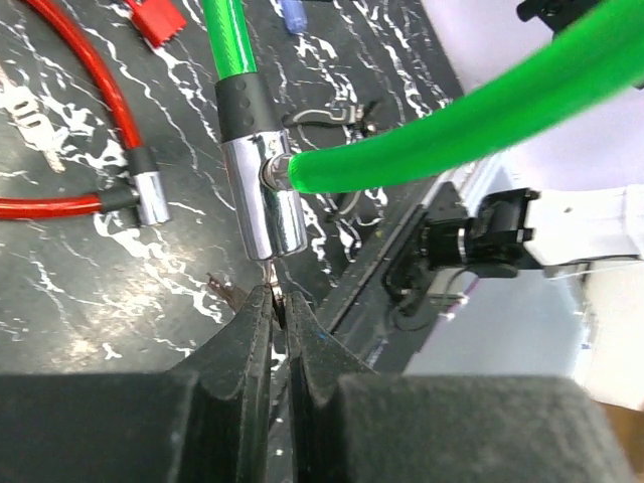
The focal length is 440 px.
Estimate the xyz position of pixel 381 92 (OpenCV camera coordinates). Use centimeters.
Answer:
(7.3, -18.5, 54.8)

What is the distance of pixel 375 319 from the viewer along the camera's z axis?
517 mm

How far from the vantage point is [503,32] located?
634mm

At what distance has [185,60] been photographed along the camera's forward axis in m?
0.37

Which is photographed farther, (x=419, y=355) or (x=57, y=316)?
(x=419, y=355)

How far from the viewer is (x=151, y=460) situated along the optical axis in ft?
0.10

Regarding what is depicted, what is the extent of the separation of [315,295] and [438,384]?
42.4cm

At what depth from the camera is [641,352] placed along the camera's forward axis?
2246 millimetres

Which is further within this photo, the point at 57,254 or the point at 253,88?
the point at 57,254

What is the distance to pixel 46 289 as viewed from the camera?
28.7cm

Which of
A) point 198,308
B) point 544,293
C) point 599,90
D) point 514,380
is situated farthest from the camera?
point 544,293

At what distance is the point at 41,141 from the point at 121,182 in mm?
61

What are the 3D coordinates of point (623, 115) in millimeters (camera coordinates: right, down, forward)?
(417, -176, 638)

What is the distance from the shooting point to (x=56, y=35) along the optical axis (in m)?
0.30

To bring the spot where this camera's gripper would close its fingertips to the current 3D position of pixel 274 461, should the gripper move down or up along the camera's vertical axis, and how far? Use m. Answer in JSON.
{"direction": "down", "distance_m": 0.190}

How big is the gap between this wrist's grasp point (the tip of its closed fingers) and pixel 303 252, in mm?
298

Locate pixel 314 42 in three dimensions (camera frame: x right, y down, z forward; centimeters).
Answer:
(-0.9, -21.7, 47.6)

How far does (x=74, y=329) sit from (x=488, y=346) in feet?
1.91

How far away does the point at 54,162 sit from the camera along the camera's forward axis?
0.968 feet

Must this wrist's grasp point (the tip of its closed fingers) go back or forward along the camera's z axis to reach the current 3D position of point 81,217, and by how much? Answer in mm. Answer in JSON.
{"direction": "forward", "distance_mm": 157}

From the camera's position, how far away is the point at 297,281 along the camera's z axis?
1.440 ft

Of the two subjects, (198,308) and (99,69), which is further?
(198,308)

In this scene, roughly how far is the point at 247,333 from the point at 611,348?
2.77m

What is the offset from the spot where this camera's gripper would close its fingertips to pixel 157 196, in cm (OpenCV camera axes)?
(-11.1, -5.3, 17.5)

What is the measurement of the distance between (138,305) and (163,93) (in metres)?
0.18

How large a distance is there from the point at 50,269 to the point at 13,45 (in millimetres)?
157

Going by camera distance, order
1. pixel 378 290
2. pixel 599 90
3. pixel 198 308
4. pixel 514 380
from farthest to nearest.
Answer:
pixel 378 290
pixel 198 308
pixel 599 90
pixel 514 380
